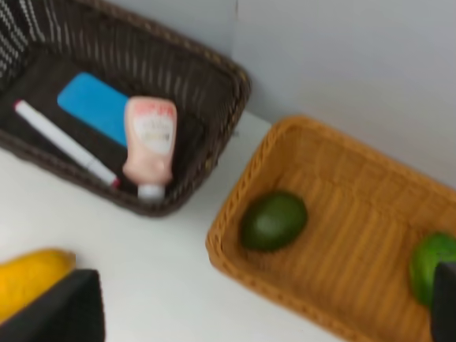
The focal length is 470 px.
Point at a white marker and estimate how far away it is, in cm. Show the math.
Position in the image: (67, 144)
Opposite edges: (16, 104), (117, 185)
Size in pixels = sqrt((117 - 16)^2 + (185 - 104)^2) = 129 px
True size ≈ 14.9 cm
Distance = focal length * true size / size in pixels = 470 * 14.9 / 129 = 54.3 cm
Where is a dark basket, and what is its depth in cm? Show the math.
Position in the image: (143, 47)
Opposite edges: (60, 176), (136, 15)
Size in pixels = sqrt((136 - 60)^2 + (176 - 15)^2) = 178 px
True size ≈ 18.7 cm
Distance = focal length * true size / size in pixels = 470 * 18.7 / 178 = 49.4 cm
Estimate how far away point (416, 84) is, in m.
0.45
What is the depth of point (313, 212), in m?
0.55
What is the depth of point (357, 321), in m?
0.50
